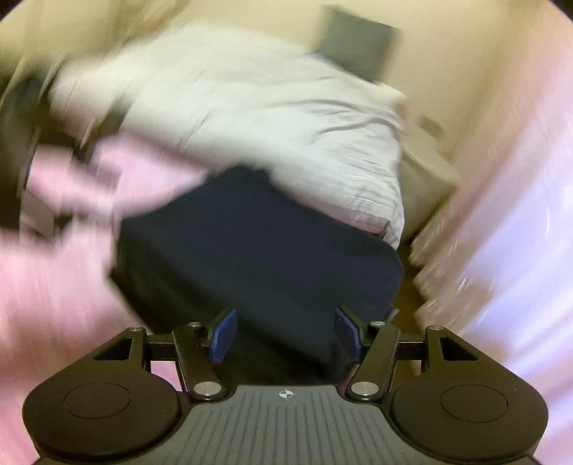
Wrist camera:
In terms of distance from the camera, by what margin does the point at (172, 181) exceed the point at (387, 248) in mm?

The gap is 220 millimetres.

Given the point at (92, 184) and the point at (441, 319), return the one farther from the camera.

Farther: the point at (441, 319)

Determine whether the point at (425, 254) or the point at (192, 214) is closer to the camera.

The point at (192, 214) is in front.

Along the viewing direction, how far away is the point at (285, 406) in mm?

Maybe 53 millimetres.

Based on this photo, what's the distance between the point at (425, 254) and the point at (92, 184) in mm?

roughly 1374 millimetres

